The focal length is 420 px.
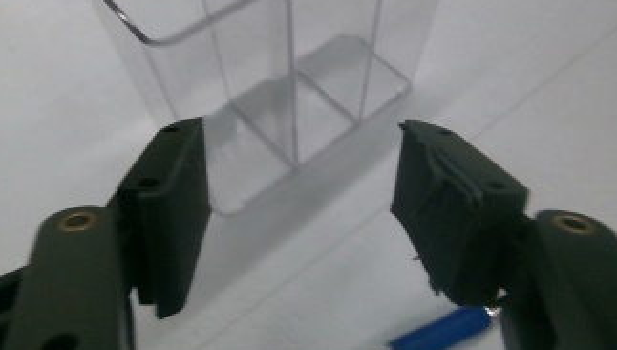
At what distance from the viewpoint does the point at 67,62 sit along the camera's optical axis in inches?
9.53

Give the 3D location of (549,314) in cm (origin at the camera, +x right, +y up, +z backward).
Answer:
(3.8, -2.2, -6.7)

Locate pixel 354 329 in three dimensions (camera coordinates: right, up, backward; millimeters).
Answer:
(18, -61, -162)

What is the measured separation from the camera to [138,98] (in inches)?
8.90

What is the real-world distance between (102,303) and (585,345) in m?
0.068

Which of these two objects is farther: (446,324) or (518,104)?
(518,104)

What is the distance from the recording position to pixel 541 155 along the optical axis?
0.204m

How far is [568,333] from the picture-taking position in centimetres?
6.2

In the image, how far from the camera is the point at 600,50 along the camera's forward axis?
0.786ft

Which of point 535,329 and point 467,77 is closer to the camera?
point 535,329

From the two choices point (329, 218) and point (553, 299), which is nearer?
point (553, 299)

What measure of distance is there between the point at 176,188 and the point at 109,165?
0.457ft

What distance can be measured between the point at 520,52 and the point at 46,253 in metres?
0.249

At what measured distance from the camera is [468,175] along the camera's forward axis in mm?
88

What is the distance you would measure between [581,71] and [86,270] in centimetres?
25.5

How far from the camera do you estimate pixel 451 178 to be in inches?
3.57

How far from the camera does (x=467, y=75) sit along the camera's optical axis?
9.11 inches
